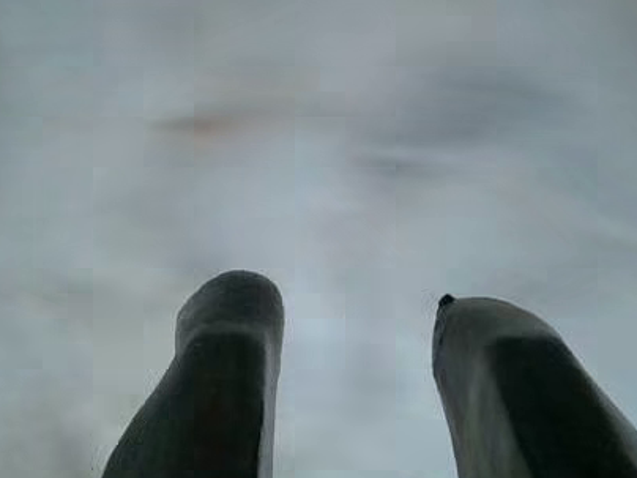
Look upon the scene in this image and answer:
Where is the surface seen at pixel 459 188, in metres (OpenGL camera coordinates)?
(0.188, 0.066, -0.852)

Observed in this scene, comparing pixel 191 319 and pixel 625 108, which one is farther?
pixel 625 108

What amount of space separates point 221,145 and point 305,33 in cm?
21.6

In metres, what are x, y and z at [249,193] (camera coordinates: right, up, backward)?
(-0.104, 0.069, -0.974)

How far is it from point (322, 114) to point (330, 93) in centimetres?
3.1

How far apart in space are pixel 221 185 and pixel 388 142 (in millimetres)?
285

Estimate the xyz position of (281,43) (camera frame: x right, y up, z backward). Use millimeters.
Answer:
(-55, 291, -949)

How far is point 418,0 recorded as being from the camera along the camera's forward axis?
86.1 cm

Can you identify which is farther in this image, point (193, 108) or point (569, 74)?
point (193, 108)

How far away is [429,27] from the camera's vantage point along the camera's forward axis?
2.813 ft

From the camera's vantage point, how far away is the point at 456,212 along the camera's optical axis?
0.853 m

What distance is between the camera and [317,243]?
915 mm

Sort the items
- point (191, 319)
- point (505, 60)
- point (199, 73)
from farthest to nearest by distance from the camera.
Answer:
1. point (199, 73)
2. point (505, 60)
3. point (191, 319)

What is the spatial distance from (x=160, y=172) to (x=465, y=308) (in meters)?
1.023

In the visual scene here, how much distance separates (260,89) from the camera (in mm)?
966

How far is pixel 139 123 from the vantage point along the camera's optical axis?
43.28 inches

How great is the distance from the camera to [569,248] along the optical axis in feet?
2.780

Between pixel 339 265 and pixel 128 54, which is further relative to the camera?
pixel 128 54

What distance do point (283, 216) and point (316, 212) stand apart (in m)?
0.056

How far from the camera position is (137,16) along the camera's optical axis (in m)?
1.099

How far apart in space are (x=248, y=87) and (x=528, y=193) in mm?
442

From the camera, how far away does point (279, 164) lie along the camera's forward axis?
0.947 m

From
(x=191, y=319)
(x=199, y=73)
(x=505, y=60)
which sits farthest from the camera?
(x=199, y=73)
